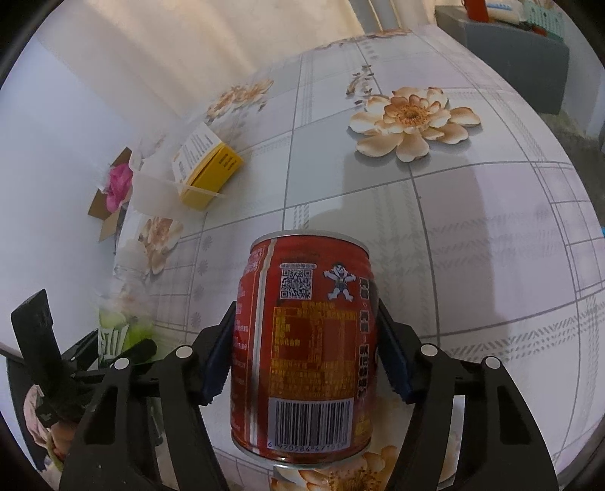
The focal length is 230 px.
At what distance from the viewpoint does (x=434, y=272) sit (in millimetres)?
115

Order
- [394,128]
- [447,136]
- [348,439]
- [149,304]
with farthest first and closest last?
1. [149,304]
2. [394,128]
3. [447,136]
4. [348,439]

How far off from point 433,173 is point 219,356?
16.0 cm

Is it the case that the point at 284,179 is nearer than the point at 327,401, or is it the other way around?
the point at 327,401

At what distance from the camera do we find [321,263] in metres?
0.09

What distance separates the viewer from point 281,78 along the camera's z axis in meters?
0.29

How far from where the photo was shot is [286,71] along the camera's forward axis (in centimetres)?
30.1

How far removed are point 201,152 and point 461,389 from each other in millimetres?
277

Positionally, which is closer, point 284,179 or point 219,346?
point 219,346

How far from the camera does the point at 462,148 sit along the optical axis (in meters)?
0.13

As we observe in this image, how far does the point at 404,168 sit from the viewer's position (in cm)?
14.6

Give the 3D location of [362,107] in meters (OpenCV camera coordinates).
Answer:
(0.050, -0.134, 0.188)

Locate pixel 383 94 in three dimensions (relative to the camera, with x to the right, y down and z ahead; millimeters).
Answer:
(73, -150, 182)

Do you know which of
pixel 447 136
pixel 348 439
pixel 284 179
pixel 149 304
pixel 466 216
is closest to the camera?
pixel 348 439

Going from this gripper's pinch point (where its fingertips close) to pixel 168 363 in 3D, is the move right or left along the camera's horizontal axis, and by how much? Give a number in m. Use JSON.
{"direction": "left", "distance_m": 0.051}

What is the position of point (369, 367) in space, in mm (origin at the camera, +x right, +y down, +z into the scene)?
(25, 48, 83)

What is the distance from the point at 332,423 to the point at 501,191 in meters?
0.16

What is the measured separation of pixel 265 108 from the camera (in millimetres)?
268

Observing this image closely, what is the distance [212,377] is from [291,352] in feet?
0.10

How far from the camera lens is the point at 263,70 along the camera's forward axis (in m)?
0.35

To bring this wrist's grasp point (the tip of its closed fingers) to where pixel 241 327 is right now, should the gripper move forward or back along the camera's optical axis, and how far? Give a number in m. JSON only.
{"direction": "back", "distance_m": 0.043}

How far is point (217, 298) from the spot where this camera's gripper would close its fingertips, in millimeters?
91

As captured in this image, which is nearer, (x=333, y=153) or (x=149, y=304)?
(x=333, y=153)

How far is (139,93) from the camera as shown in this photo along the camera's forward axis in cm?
73.9

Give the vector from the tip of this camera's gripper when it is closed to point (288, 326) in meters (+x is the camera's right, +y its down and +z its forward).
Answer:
(-0.008, -0.009, -0.050)

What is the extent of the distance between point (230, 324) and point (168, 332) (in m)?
0.15

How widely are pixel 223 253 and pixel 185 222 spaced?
0.09 meters
